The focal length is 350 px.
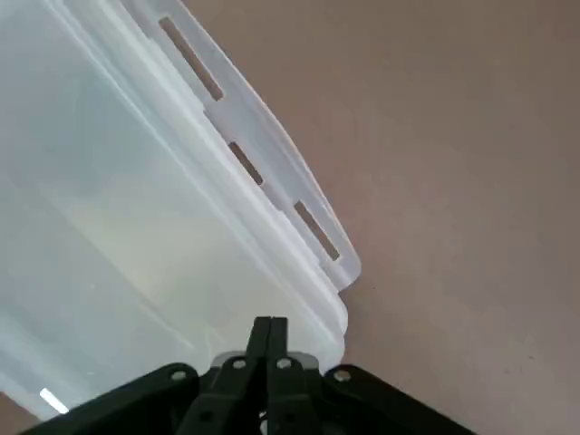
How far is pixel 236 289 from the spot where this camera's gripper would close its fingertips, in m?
0.133

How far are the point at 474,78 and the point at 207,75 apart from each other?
0.663 feet

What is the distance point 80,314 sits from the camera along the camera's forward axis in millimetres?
279

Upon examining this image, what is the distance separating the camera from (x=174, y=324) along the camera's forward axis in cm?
28.9

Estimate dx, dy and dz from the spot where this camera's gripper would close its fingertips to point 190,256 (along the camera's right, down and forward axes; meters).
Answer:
(-0.070, -0.024, 0.119)

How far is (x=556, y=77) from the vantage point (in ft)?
0.905

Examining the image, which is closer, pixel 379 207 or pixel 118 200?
pixel 118 200

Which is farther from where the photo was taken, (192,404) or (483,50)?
(483,50)

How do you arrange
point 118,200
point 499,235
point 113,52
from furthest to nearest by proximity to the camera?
1. point 499,235
2. point 118,200
3. point 113,52

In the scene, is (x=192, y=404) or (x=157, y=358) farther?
(x=157, y=358)

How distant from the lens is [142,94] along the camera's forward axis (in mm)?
233

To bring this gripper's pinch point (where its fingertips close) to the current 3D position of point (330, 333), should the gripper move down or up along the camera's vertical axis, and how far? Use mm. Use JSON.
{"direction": "down", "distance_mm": 41}

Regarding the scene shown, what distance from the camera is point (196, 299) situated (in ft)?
0.934

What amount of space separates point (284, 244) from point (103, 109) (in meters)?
0.158

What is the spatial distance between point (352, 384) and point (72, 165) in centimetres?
24.6

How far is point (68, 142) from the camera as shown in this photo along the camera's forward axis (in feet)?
0.801

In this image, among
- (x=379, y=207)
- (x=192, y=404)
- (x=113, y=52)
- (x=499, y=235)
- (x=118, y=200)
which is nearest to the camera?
(x=192, y=404)

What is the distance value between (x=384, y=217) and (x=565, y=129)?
0.548 feet

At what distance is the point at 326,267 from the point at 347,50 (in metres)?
0.172

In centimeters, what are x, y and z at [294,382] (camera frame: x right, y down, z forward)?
(0.1, 4.5, 9.8)

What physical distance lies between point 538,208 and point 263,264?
0.248 meters

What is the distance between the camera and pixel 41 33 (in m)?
0.224

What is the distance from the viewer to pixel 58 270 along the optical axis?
0.879ft

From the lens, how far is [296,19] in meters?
0.244

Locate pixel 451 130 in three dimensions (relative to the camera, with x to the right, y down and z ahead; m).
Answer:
(0.128, -0.073, 0.280)

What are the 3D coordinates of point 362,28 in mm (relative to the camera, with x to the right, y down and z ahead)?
(51, -139, 251)

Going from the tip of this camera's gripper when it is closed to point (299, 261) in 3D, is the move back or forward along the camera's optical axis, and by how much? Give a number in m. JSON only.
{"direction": "forward", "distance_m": 0.120}
